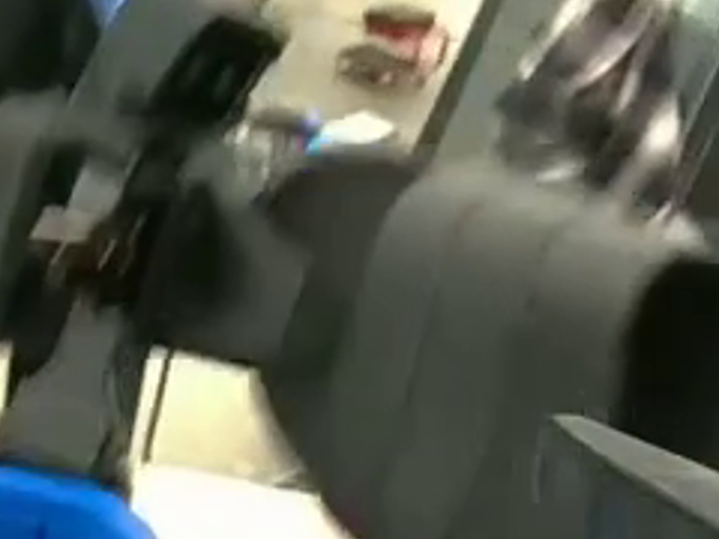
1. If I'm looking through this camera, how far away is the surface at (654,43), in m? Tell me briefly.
The range from the camera to the surface at (654,43) is 1.750m.
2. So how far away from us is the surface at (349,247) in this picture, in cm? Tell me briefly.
The distance from the camera to the surface at (349,247) is 26.1cm.
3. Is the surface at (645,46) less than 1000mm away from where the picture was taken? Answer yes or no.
no
